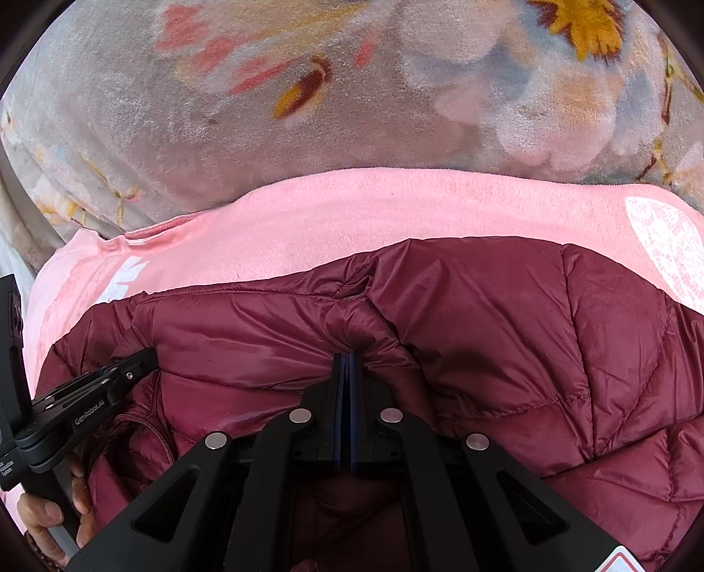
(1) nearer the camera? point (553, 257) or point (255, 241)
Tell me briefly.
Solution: The nearer one is point (553, 257).
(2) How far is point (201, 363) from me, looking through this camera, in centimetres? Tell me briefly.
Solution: 12.8 centimetres.
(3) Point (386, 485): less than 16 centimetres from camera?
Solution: yes
